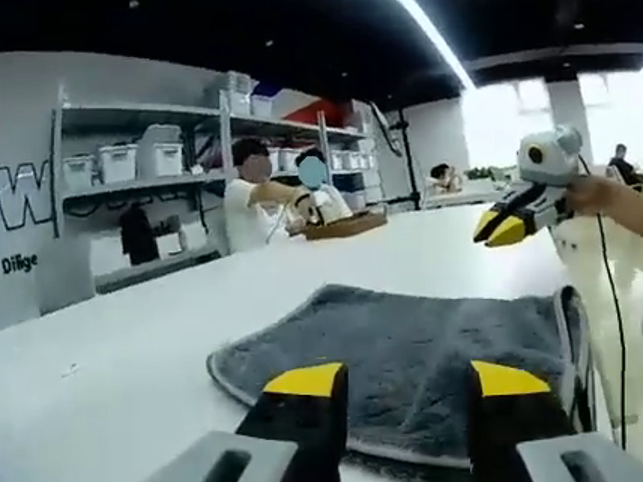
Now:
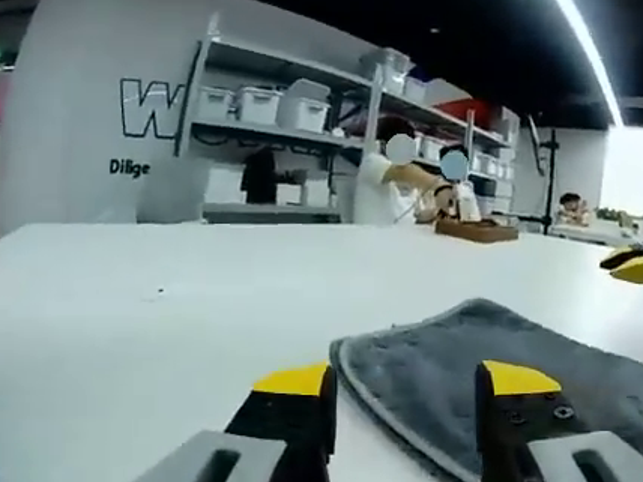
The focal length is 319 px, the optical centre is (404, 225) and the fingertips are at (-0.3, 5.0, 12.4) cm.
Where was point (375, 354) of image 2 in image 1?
[239, 358]
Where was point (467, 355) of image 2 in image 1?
[318, 339]
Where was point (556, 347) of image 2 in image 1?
[402, 308]
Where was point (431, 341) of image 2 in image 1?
[287, 335]
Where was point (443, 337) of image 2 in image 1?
[297, 328]
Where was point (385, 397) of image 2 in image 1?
[248, 387]
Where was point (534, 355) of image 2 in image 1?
[376, 321]
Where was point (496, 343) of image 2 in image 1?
[344, 320]
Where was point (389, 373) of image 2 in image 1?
[252, 369]
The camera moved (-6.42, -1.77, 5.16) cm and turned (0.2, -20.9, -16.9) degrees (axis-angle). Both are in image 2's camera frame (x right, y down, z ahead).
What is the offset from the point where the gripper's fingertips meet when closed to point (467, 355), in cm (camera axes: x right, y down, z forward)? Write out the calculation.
Match in image 1: (318, 339)
Lens distortion: too large to triangulate
Estimated depth ≈ 27.8 cm
Right of the camera ≈ 6.0 cm
Down from the camera ≈ 12.1 cm
Offset = (right, down, depth) − fingertips = (6.0, 12.1, 27.8) − (-0.3, 5.0, 12.4) = (6.3, 7.1, 15.4) cm
Is that point where the fingertips would close? no
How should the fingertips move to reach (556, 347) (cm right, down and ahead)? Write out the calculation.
Match in image 1: (402, 308)
Lens distortion: too large to triangulate
Estimated depth ≈ 29.5 cm
Right of the camera ≈ 16.2 cm
Down from the camera ≈ 13.0 cm
Offset = (right, down, depth) − fingertips = (16.2, 13.0, 29.5) − (-0.3, 5.0, 12.4) = (16.5, 8.0, 17.1) cm
Is that point where the fingertips would close? no
